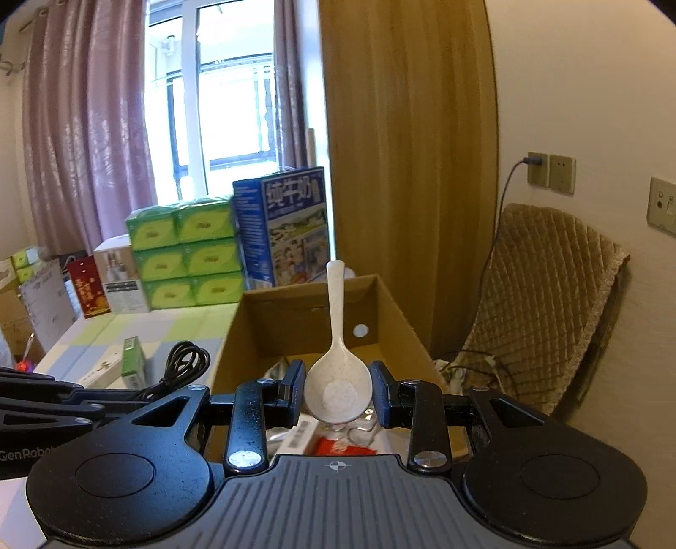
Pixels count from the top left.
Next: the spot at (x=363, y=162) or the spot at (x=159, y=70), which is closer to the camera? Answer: spot at (x=363, y=162)
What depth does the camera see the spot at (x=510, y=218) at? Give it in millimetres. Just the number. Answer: 719
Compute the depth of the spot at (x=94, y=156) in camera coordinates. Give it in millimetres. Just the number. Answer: 1244
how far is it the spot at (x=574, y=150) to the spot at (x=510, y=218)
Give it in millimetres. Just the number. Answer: 261
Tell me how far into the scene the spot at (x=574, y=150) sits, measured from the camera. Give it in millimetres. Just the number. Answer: 501
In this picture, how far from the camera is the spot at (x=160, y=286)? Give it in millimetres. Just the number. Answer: 688
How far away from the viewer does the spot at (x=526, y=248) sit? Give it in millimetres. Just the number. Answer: 679
